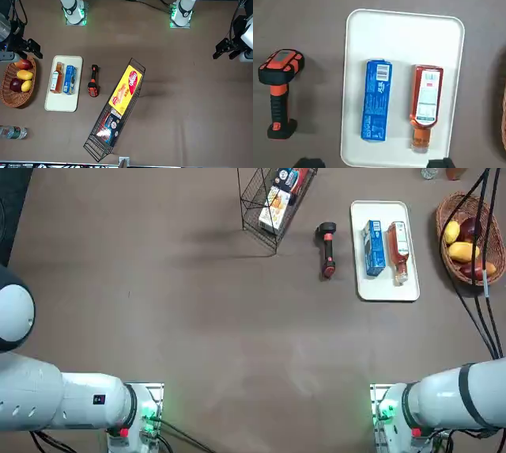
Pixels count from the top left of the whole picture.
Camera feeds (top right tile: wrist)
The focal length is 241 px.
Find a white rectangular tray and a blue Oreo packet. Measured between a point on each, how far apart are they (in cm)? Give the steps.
White rectangular tray: at (400, 151), depth ≈ 60.0 cm
Blue Oreo packet: at (376, 99), depth ≈ 51.8 cm
Difference across the image ≈ 14.4 cm
Depth difference = 60.0 - 51.8 = 8.2 cm
Distance = √(difference across the image² + depth difference²) = √(14.4² + 8.2²) = 16.6 cm
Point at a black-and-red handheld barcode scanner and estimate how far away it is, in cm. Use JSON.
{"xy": [281, 92], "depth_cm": 49.7}
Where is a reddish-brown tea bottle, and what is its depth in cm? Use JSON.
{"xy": [427, 101], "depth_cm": 51.5}
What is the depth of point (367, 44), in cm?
55.0
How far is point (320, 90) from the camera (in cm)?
57.0
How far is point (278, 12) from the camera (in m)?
0.536
